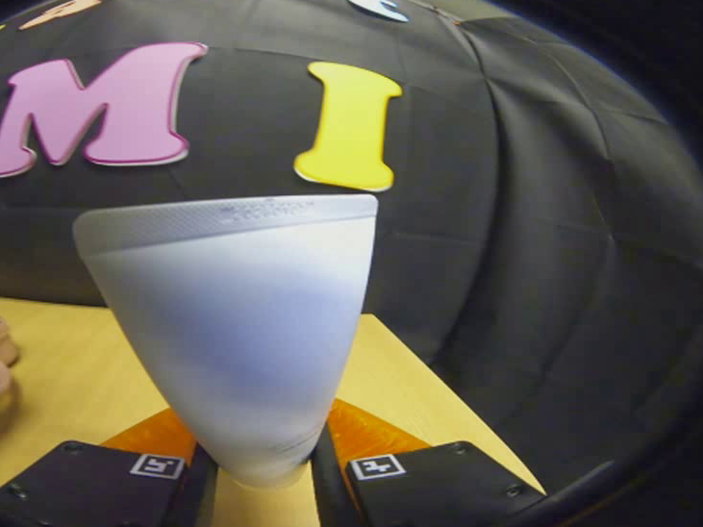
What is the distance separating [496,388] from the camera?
0.607 metres

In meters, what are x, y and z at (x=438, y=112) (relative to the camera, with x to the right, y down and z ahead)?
(0.199, -0.339, 0.537)

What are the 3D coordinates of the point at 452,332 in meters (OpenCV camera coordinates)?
(0.263, 0.186, 0.725)

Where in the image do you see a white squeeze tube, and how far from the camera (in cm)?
[232,319], 4.7 cm

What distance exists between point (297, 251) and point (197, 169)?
406 millimetres

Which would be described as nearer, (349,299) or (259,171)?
(349,299)

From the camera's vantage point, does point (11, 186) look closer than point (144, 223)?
No

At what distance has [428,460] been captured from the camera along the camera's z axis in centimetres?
7.4

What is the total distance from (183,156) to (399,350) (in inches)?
18.11

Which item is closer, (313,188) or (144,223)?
(144,223)

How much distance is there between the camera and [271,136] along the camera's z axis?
403 mm

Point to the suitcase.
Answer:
[1, 342]

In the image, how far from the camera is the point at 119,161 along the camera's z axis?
0.312 m

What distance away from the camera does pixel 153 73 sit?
295mm

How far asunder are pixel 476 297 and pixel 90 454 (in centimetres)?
74.3

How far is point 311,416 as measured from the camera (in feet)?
0.254

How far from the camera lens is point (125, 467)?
0.048m

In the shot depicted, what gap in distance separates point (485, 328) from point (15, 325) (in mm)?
931

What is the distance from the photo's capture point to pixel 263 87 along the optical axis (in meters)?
0.377
